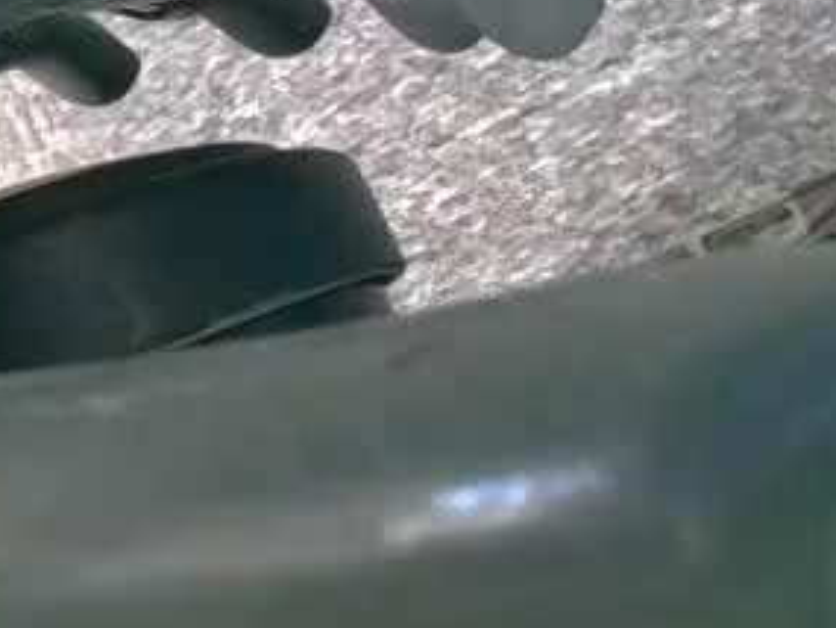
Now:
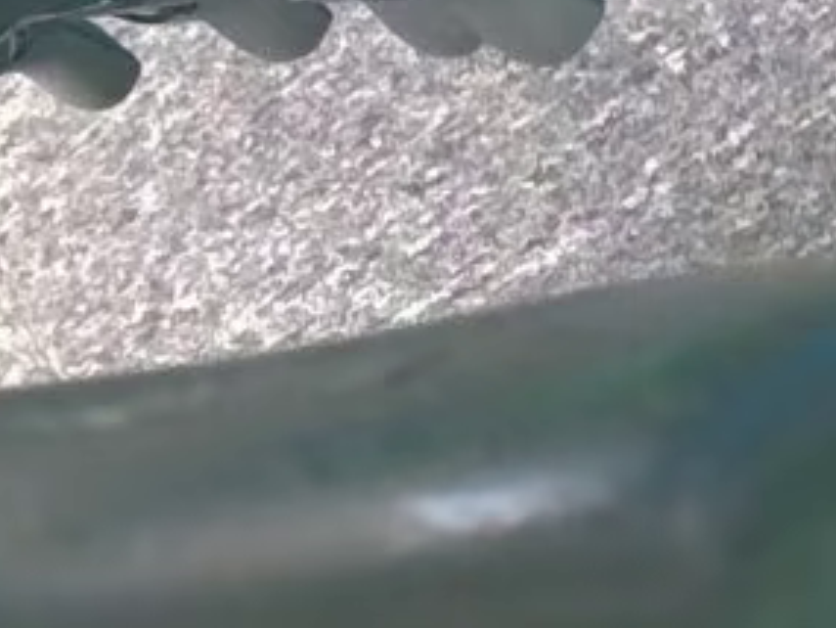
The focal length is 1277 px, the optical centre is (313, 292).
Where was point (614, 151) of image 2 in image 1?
out of view
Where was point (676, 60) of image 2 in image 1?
out of view
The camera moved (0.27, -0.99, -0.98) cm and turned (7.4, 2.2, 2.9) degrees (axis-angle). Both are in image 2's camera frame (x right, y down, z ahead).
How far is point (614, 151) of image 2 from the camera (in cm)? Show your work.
Same point in image 1: out of view, so can't triangulate
Estimated depth ~ 47.1 cm
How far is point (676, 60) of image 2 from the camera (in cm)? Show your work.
Same point in image 1: out of view, so can't triangulate
Estimated depth ~ 46.0 cm
